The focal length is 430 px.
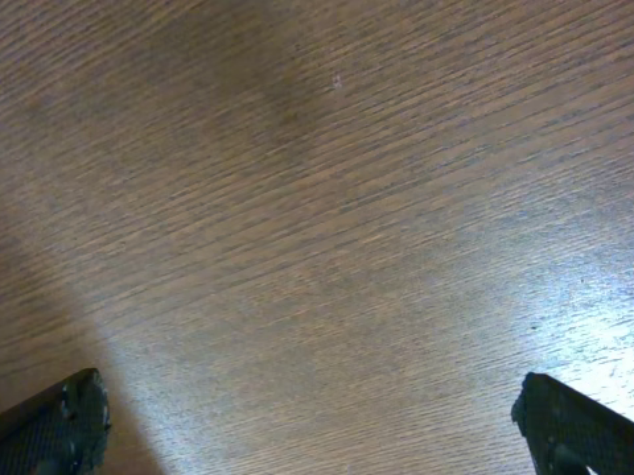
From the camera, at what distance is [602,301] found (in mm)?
173

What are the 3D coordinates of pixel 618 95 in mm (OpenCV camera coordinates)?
(105, -49, 149)

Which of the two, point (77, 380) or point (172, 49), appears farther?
point (172, 49)

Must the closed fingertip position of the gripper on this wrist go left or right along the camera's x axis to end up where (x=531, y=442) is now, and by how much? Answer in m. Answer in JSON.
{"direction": "right", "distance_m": 0.047}

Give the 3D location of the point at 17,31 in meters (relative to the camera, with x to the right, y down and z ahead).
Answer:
(-0.114, -0.079, 0.160)

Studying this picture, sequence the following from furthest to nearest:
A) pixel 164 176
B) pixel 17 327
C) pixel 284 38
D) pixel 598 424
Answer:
pixel 17 327 → pixel 164 176 → pixel 284 38 → pixel 598 424

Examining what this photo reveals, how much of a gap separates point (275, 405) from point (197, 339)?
49 millimetres

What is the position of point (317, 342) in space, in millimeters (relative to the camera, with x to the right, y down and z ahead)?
(0, 47, 191)

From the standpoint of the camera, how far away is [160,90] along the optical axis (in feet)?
0.532

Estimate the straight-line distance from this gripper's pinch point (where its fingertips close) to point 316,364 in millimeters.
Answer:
102

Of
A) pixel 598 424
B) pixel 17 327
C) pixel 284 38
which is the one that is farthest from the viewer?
pixel 17 327

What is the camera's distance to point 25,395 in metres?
0.217

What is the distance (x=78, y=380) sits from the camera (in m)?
0.084

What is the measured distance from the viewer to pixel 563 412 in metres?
0.079

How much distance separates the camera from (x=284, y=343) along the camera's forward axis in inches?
7.58

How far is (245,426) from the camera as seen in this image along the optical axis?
210 mm

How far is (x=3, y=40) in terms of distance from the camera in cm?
16.1

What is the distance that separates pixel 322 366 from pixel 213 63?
13.5cm

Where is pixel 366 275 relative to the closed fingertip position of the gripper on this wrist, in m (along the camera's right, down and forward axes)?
(0.022, -0.019, 0.084)

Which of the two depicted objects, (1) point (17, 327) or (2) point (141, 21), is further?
(1) point (17, 327)

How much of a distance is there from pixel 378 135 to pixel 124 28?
10.2 centimetres

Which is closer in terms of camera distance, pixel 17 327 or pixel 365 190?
pixel 365 190

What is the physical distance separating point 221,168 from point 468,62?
0.325ft

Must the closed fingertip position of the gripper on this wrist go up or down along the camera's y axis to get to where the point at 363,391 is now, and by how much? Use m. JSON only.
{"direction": "down", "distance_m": 0.036}

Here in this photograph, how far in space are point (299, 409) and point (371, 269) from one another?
0.260 ft

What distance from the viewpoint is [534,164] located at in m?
0.159

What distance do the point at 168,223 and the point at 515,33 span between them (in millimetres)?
149
